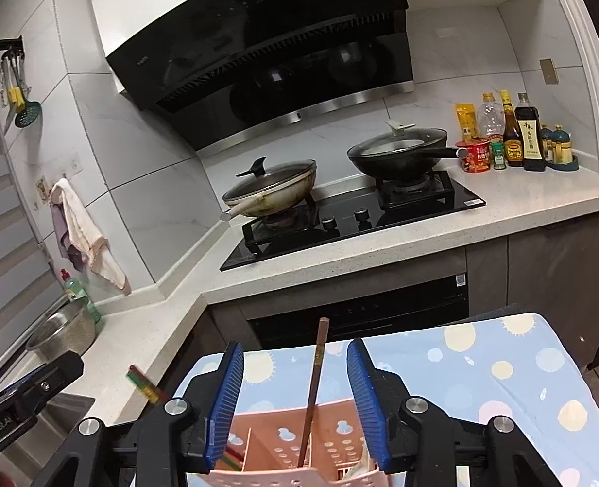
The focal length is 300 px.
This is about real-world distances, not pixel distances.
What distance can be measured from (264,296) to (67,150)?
2.354ft

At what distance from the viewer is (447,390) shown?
1.094 feet

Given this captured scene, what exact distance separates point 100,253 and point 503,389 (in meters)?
0.98

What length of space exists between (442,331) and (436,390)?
0.10m

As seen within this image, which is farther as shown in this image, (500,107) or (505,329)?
(500,107)

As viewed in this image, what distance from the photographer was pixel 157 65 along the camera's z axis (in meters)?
0.73

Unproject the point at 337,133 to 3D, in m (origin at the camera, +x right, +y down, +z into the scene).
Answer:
(0.148, -0.426, 1.109)

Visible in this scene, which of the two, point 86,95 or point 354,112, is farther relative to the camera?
point 354,112

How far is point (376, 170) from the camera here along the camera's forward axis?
83.5cm

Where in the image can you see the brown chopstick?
[314, 385]

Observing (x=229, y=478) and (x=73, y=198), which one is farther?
(x=73, y=198)

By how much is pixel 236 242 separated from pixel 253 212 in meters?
0.21

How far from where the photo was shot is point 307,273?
0.69 metres

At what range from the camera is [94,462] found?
0.04 m

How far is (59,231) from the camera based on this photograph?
2.285ft

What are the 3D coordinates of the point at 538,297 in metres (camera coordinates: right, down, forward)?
(0.665, 0.129, 0.633)

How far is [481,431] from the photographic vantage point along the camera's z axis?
2.43 inches

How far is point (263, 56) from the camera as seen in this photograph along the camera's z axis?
2.639 feet
